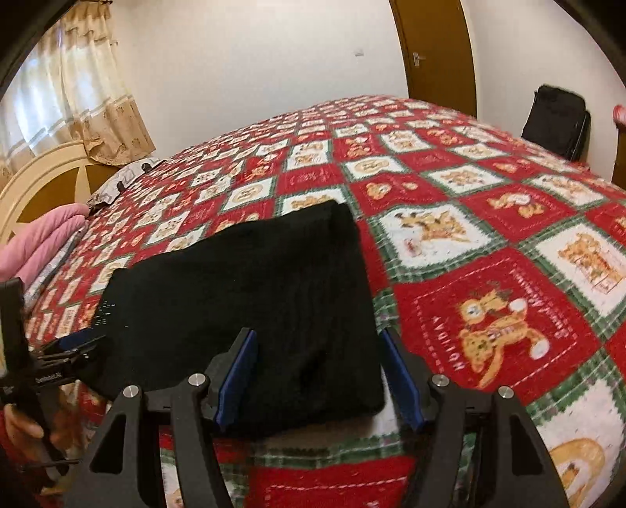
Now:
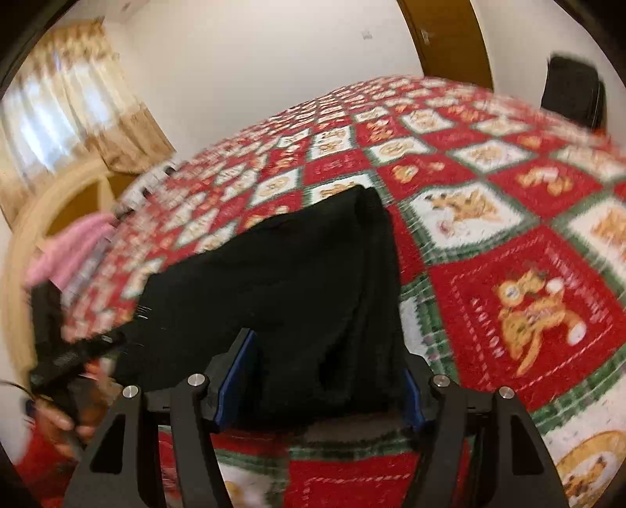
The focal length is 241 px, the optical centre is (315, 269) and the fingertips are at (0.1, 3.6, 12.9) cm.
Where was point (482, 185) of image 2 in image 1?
[453, 206]
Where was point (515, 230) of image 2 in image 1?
[481, 251]
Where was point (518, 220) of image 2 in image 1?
[485, 242]
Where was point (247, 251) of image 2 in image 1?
[218, 254]
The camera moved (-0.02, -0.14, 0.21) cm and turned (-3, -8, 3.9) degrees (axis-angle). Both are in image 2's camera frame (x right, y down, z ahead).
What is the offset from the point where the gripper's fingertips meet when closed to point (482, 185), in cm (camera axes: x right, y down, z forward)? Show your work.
In image 1: (453, 206)
Lens distortion: too large to triangulate
Depth ≈ 16.0 cm
Right of the camera ≈ 14.3 cm
Down from the camera ≈ -7.2 cm
From the fingertips = (right, down, depth) − fingertips = (14.3, -7.2, 16.0) − (0.1, 3.6, 12.9) = (14.2, -10.8, 3.1) cm
If I closed now, would that point be between the fingertips? no
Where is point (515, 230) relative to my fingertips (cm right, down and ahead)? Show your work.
In image 1: (481, 251)
Lens distortion: too large to triangulate
Depth ≈ 11.1 cm
Right of the camera ≈ 12.5 cm
Down from the camera ≈ -2.4 cm
From the fingertips = (right, down, depth) − fingertips = (12.5, -2.4, 11.1) − (0.1, 3.6, 12.9) = (12.4, -6.0, -1.8) cm
If I closed now, would that point be between the fingertips? no
